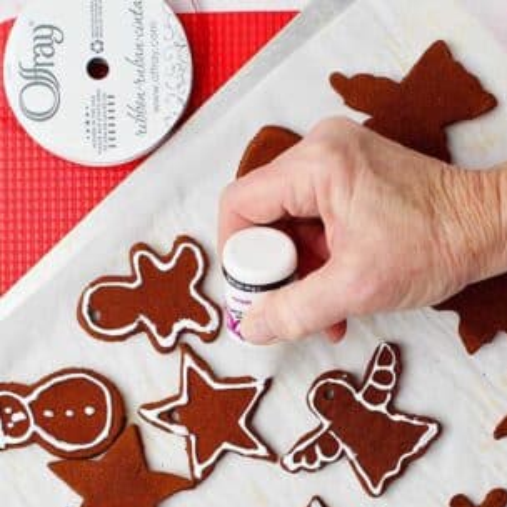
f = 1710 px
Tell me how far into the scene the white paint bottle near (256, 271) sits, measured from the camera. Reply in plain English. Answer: Close to 0.725 m.
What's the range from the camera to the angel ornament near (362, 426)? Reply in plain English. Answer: 0.794 m or so.
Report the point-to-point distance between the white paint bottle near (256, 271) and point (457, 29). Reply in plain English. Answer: Somewhere around 0.169 m.
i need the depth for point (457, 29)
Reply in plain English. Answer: The depth is 0.801 m.
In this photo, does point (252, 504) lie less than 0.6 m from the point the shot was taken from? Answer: no
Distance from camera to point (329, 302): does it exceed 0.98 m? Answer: no
